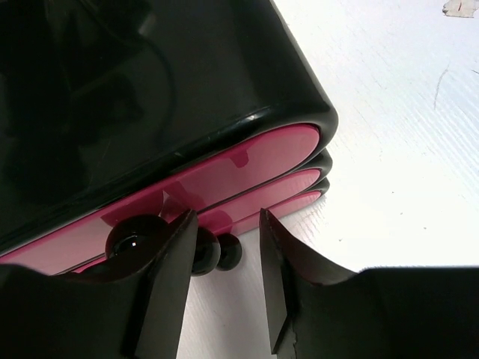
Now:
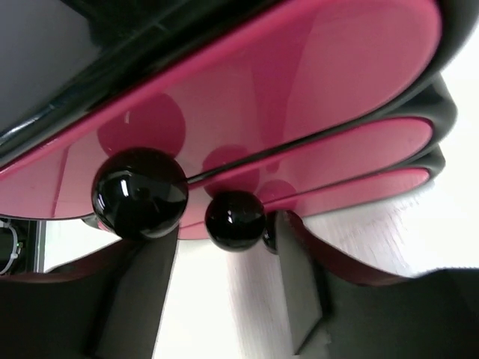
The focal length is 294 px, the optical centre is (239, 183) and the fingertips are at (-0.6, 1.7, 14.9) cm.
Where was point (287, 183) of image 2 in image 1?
[227, 217]
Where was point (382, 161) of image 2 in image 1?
[292, 193]
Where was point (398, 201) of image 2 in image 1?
[303, 211]
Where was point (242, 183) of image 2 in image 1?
[203, 224]
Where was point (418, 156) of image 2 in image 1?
[313, 185]
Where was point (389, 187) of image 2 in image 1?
[297, 204]
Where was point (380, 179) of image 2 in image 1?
[291, 201]
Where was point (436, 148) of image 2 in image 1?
[324, 178]
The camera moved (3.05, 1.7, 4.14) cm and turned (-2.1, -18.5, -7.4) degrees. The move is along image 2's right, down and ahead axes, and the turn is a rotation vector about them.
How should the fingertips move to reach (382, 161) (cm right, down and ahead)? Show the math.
Match in image 1: (292, 193)
Lens distortion: small
With the camera's turn undone = (292, 193) rotated by (2.1, 18.5, 7.4) degrees = (398, 197)
Shift in y = 197 - 161 = 36 px
Pixels from centre = 197 - 183 = 14 px
Depth = (focal length * move down - pixels from centre * move ahead) / shift = (294 * 1.7 - 14 * 4.14) / 36 = (499.8 - 57.96) / 36 = 441.84 / 36 = 12.3 cm
Right of the camera = (x - centre x) * depth / focal length = (382 - 239) * 12.3 / 294 = 6.0 cm
Down from the camera = (y - centre y) * depth / focal length = (161 - 183) * 12.3 / 294 = -0.9 cm
Offset = (right, down, depth) - fingertips = (6.0, -0.9, 12.3) - (-0.6, 1.7, 14.9) = (6.6, -2.6, -2.6) cm
Would the fingertips close on that exact spot? no
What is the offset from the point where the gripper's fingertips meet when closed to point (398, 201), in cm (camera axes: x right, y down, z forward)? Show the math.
Match in image 1: (303, 211)
Lens distortion: small
With the camera's turn undone = (303, 211) rotated by (2.1, 18.5, 7.4) degrees = (409, 219)
Shift in y = 219 - 201 = 18 px
Pixels from centre = 219 - 183 = 36 px
Depth = (focal length * move down - pixels from centre * move ahead) / shift = (294 * 1.7 - 36 * 4.14) / 18 = (499.8 - 149.04) / 18 = 350.76 / 18 = 19.5 cm
Right of the camera = (x - centre x) * depth / focal length = (398 - 239) * 19.5 / 294 = 10.5 cm
Down from the camera = (y - centre y) * depth / focal length = (201 - 183) * 19.5 / 294 = 1.2 cm
Offset = (right, down, depth) - fingertips = (10.5, 1.2, 19.5) - (-0.6, 1.7, 14.9) = (11.1, -0.5, 4.6) cm
Would the fingertips close on that exact spot? no
